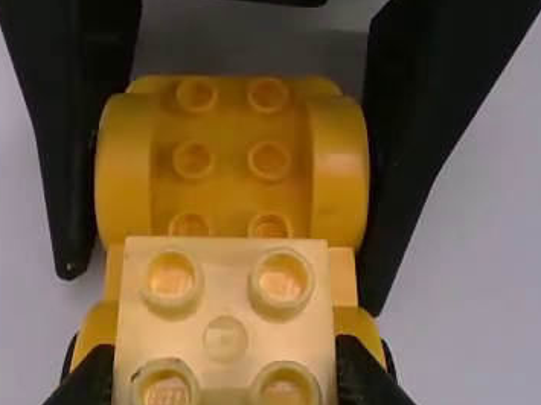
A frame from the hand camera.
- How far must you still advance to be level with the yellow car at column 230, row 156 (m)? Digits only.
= 0.047
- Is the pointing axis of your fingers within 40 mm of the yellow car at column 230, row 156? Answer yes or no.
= Yes
